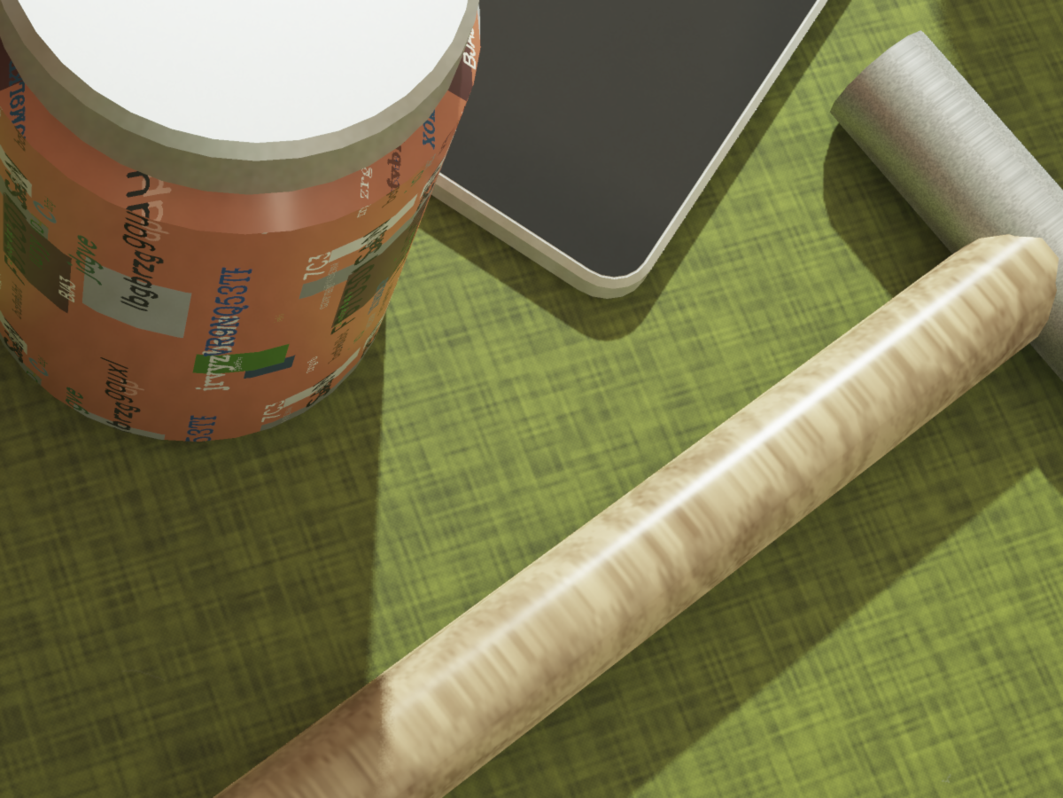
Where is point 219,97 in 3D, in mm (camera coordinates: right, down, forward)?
(-47, -45, 329)

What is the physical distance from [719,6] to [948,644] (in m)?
0.149

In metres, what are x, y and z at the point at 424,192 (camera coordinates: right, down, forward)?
(-0.018, -0.035, 0.375)

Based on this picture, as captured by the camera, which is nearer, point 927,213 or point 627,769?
point 627,769

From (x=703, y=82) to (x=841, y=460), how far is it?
0.096 m

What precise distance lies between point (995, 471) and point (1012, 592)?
27 mm

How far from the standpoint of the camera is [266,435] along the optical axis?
1.429 feet

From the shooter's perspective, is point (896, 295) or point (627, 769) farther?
point (896, 295)

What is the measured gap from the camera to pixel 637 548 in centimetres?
41.6

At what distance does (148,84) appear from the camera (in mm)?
327

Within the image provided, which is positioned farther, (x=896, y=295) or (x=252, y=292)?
(x=896, y=295)

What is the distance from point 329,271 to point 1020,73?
0.697 feet

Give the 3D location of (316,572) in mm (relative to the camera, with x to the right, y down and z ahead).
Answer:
(-42, 34, 427)

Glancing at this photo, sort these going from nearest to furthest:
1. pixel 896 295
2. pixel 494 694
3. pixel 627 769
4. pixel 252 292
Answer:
1. pixel 252 292
2. pixel 494 694
3. pixel 627 769
4. pixel 896 295

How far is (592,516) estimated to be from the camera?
44.4 cm

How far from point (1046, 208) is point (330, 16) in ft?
0.623

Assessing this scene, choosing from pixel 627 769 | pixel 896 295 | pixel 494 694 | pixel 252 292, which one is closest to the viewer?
pixel 252 292

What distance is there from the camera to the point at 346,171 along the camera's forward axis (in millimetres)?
342

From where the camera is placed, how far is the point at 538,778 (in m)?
0.421

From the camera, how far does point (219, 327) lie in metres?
0.376

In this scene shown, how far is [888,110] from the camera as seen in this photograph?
472mm

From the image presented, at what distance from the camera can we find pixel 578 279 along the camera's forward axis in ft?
1.504

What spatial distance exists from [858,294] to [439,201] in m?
0.094
